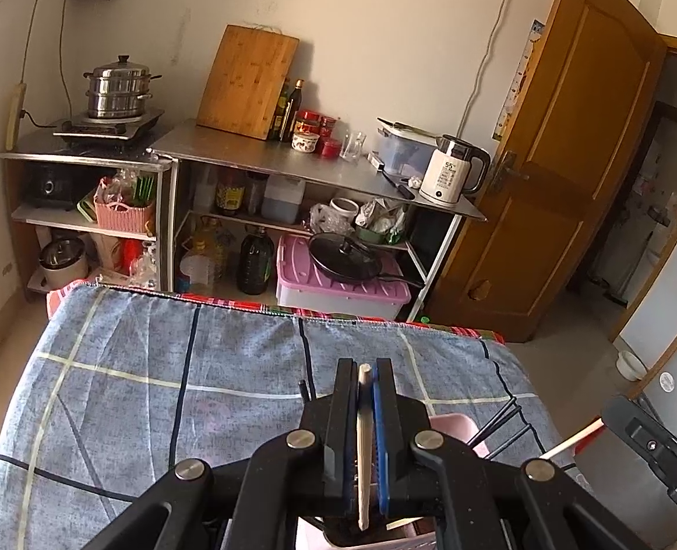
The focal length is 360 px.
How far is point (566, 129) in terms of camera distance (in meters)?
1.187

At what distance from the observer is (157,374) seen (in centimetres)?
39.5

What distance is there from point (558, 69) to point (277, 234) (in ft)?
4.541

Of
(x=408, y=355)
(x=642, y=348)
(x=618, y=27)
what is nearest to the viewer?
(x=408, y=355)

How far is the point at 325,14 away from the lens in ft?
3.859

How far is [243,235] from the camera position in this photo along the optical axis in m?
1.597

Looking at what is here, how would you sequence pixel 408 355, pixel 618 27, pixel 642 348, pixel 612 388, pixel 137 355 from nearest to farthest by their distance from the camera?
pixel 137 355 → pixel 408 355 → pixel 618 27 → pixel 612 388 → pixel 642 348

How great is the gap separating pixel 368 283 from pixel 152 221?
848mm

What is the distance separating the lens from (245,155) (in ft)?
3.720

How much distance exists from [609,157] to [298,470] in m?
1.865

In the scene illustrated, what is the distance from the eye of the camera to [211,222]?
1.467 metres

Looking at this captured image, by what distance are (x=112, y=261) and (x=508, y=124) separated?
1744mm

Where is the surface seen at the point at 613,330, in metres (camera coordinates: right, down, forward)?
(2.265, 0.460, 2.300)

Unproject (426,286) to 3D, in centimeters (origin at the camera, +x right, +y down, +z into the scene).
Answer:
(35.5, 4.8, 141.5)

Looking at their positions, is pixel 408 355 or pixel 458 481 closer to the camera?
pixel 458 481

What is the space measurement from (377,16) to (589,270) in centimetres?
297.4

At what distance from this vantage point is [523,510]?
59mm

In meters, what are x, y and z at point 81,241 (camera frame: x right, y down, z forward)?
(-1.089, -0.140, 1.221)

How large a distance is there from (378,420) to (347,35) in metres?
1.539

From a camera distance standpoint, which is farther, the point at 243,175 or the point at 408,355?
the point at 243,175

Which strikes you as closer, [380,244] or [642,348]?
[380,244]

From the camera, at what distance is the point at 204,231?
1467mm

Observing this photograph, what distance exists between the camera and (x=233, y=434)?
0.359 metres
